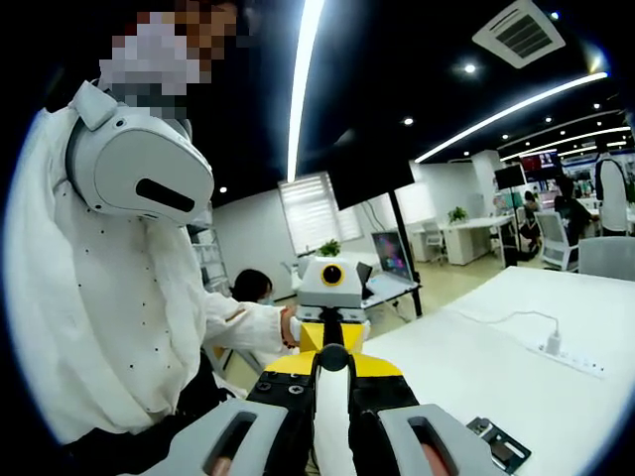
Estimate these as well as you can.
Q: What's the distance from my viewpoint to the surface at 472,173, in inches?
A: I'd estimate 202.8 in.
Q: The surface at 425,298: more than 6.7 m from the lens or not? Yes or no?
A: No
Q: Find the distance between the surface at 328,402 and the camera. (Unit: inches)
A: Roughly 17.1 in.
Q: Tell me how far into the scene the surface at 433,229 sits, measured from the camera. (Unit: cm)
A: The camera is 404.8 cm from the surface at 433,229.
